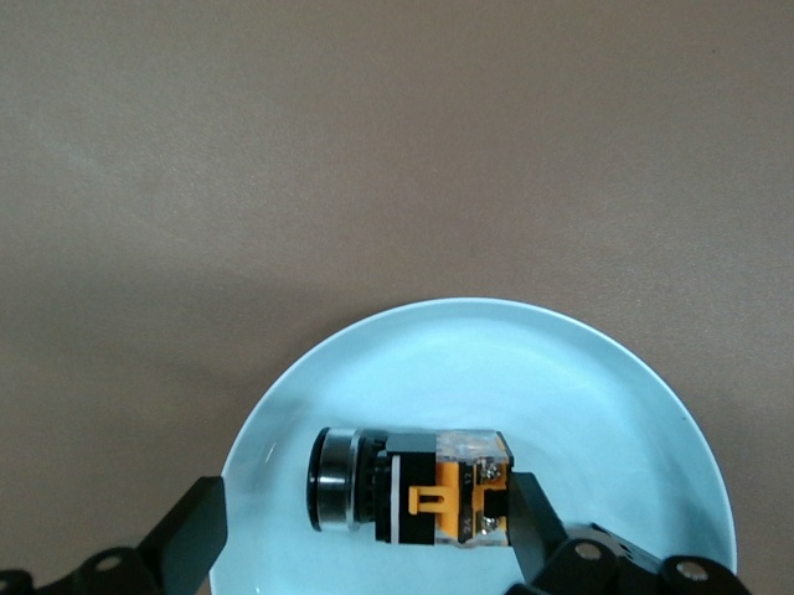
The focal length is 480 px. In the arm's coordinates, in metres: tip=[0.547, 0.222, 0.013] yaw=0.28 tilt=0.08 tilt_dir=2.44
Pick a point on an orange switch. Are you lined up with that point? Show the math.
Orange switch: at (416, 495)
Spot straight below the gripper: (370, 484)
Gap right in the picture ≈ 0.016 m
Gap up in the picture ≈ 0.002 m
Picture right, in the arm's axes = (cos(yaw), sin(yaw)) = (cos(0.28), sin(0.28)) = (0.961, 0.276)
Picture up, in the arm's axes = (-sin(yaw), cos(yaw)) = (-0.276, 0.961)
Move = gap right × picture right + gap up × picture up = 0.016 × (0.961, 0.276) + 0.002 × (-0.276, 0.961) = (0.015, 0.006) m
New position = tip + move = (0.547, 0.222) + (0.015, 0.006) = (0.562, 0.228) m
Distance to move = √(0.015² + 0.006²) = 0.016 m
Lined up (within 0.02 m)? 0.016 < 0.02, so yes
